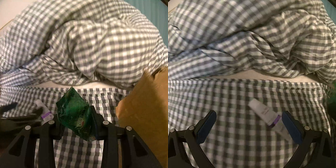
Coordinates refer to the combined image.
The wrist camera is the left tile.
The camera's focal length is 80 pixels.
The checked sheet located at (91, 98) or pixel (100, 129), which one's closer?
pixel (100, 129)
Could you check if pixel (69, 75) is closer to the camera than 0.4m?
yes
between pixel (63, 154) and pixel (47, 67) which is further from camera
pixel (47, 67)
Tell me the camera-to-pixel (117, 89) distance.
0.216m
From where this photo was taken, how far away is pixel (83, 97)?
0.226m
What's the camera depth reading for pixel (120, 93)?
0.206m
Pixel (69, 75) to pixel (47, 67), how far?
0.081m
